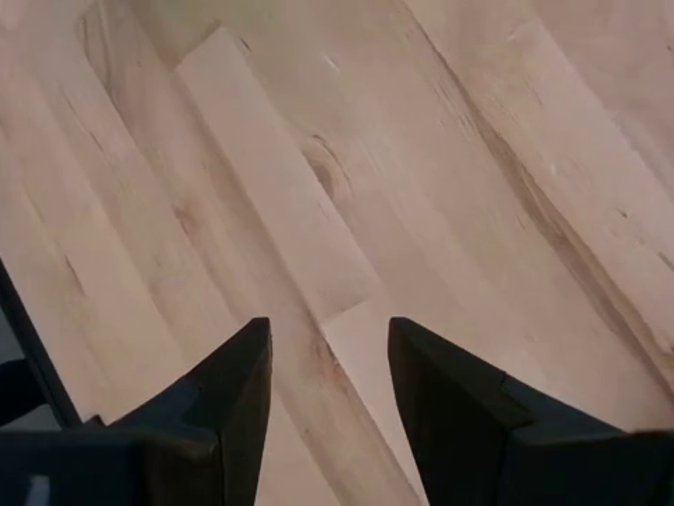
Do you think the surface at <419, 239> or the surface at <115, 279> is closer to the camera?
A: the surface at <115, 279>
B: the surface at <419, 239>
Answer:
B
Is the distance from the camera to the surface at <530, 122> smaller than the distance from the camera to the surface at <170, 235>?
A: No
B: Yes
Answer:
B
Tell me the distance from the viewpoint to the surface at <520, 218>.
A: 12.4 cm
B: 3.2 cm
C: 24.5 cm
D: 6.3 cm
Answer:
C
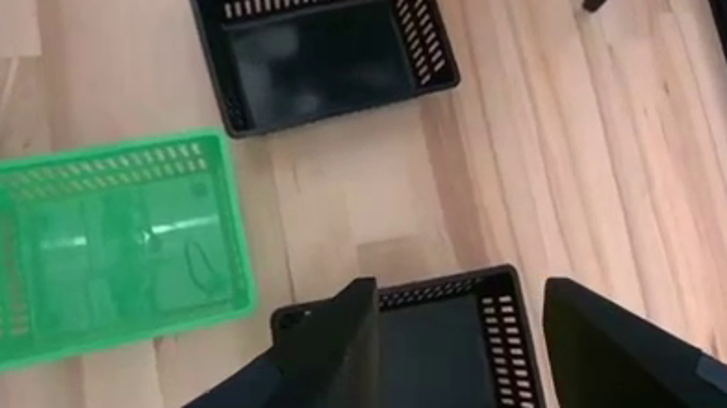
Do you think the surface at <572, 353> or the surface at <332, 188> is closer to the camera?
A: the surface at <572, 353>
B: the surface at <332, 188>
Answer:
A
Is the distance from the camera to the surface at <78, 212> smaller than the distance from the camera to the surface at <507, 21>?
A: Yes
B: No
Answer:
A
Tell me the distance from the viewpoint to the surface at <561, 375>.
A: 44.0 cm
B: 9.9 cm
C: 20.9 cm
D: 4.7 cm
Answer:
B
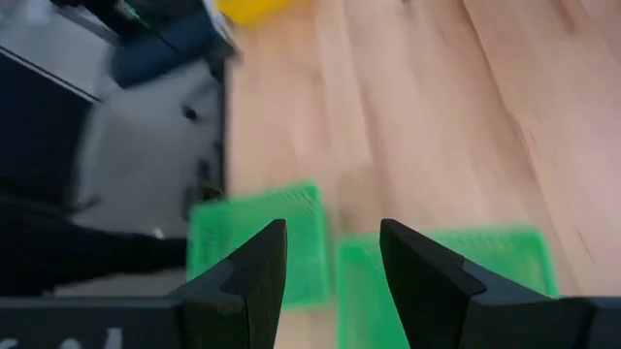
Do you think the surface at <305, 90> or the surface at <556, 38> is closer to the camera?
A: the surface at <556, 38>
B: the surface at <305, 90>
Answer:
A
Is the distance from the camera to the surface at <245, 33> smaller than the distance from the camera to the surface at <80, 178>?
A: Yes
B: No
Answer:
A
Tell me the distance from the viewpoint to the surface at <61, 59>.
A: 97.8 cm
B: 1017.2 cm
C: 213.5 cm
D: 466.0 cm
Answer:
C
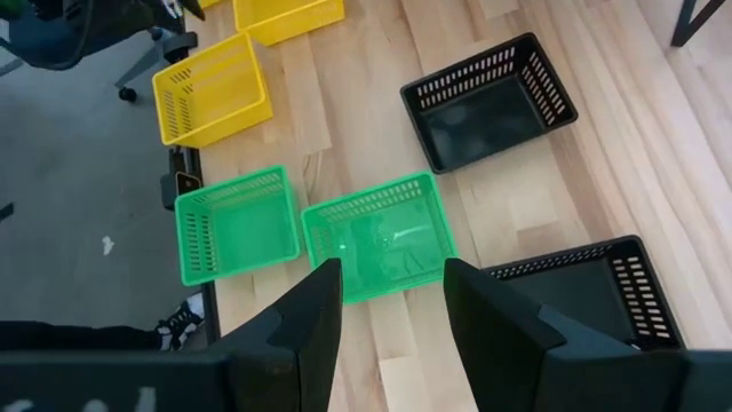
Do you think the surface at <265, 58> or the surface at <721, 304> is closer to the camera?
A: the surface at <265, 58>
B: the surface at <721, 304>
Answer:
B
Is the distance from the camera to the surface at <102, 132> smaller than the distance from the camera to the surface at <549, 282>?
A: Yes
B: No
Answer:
B
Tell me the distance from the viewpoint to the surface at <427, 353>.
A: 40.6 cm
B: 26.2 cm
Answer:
A
